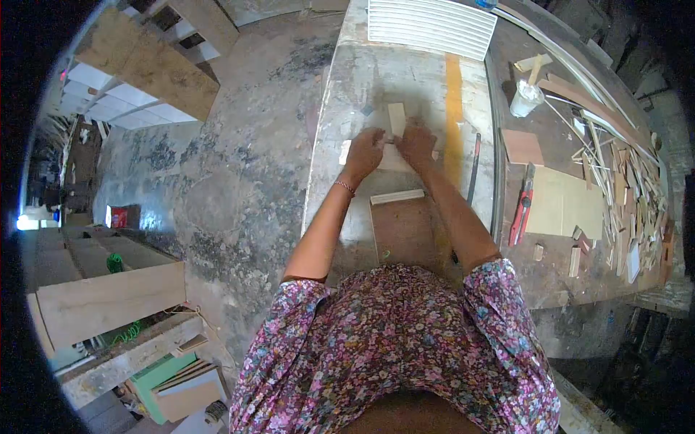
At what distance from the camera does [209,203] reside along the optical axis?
141.7 cm

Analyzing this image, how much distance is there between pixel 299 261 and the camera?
32.5cm

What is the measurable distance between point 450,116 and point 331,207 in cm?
37.6

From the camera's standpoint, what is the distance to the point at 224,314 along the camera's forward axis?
146.7cm

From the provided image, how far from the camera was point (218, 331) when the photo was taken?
1480 millimetres

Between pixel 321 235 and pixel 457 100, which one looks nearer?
pixel 321 235

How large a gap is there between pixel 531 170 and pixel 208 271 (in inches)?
77.80

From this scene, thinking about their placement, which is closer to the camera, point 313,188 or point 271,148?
point 313,188

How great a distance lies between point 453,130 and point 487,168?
0.121m

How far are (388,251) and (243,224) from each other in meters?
1.260

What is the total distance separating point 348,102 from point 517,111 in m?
0.416

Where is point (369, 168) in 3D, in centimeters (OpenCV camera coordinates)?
(1.6, -9.4, 36.6)

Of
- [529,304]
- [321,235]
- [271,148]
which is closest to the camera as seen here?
[321,235]

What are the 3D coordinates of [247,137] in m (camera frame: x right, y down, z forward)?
(-0.813, -0.627, 1.368)

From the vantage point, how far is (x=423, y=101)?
0.469m

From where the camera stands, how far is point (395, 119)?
1.532ft

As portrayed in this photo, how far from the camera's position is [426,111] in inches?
18.52

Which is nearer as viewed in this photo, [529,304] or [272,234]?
[529,304]

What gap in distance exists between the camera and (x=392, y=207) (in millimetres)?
470

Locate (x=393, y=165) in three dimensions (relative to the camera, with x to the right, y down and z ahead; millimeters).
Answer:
(75, -131, 482)

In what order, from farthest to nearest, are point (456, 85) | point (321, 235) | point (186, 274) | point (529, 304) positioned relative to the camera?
point (186, 274) > point (456, 85) > point (529, 304) > point (321, 235)

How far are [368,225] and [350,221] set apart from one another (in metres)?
0.040

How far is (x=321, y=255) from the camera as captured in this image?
1.088 ft
